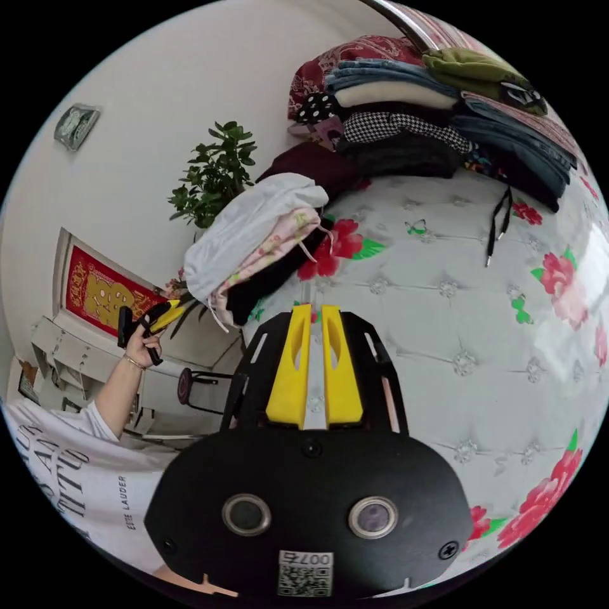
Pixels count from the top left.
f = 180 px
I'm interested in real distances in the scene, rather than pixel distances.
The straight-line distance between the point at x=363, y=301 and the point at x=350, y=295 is 42 mm.
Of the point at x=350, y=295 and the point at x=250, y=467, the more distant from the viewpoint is the point at x=350, y=295.
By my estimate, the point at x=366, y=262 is 465 mm from the camera.
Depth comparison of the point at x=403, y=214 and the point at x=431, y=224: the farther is the point at x=403, y=214.
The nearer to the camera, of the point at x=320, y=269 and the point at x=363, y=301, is the point at x=363, y=301.
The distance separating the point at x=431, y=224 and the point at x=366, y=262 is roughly 226 mm.
